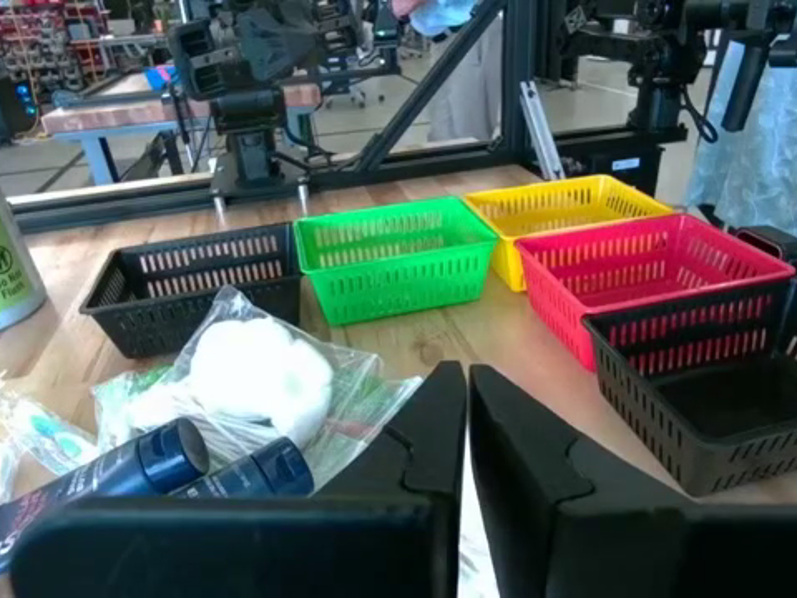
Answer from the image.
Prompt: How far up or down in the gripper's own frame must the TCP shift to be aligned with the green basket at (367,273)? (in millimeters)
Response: Move 61 millimeters down.

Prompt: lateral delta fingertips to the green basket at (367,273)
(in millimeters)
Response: Estimate: 48 millimeters to the left.

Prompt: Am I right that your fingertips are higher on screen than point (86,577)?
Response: Yes.

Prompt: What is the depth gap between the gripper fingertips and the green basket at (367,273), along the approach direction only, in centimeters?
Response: 29.0 centimeters in the pointing direction.

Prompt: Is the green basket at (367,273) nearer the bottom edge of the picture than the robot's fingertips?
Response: No.

